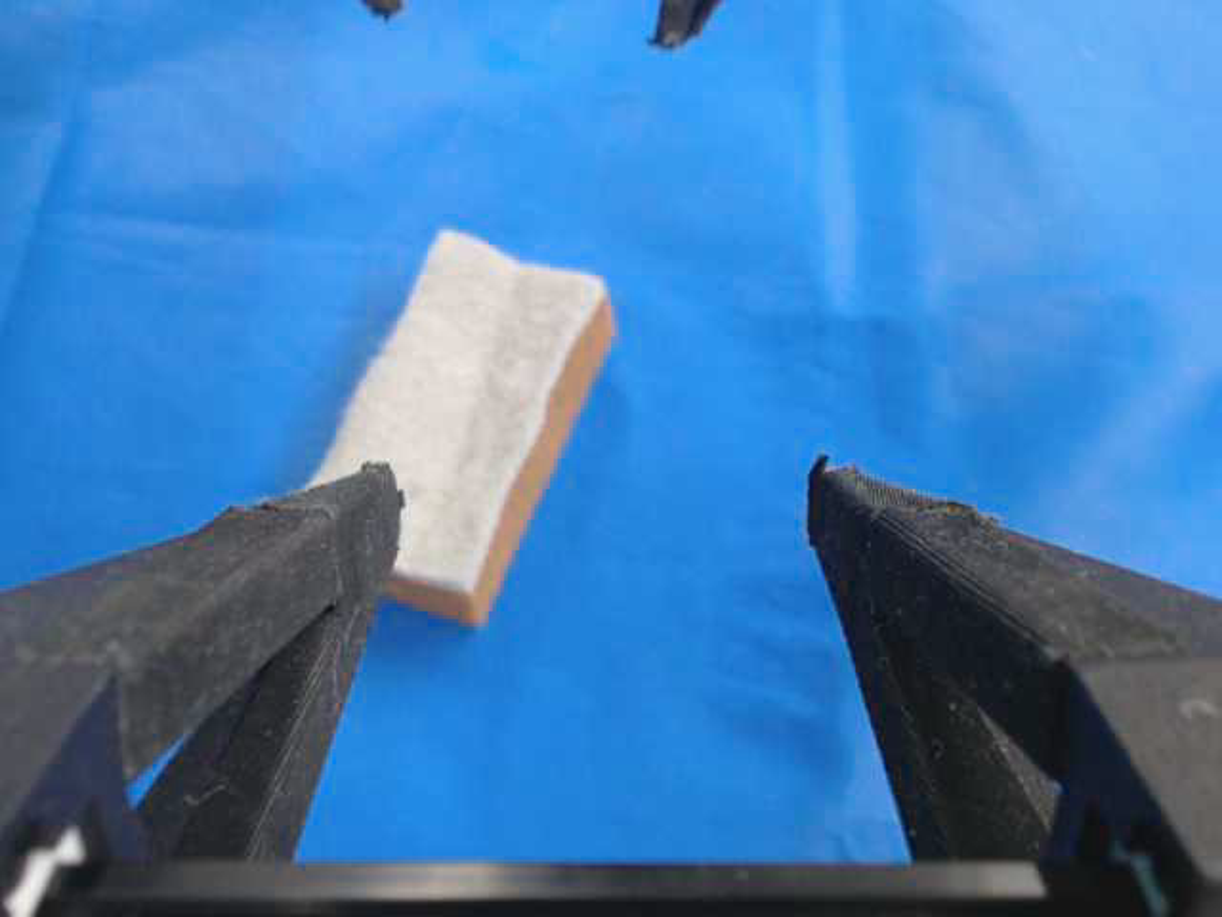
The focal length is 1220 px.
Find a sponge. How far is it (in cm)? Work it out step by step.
Position in the image: (480, 409)
Edges: (364, 377), (557, 465)
Apparent size = √((557 - 364)² + (465 - 377)²) = 212 px
Actual size ≈ 6.2 cm
Distance from the camera = focal length · actual size / apparent size = 1220 · 6.2 / 212 = 35.7 cm
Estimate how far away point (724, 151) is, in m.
0.41
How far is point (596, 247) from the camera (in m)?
0.39
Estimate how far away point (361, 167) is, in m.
0.40
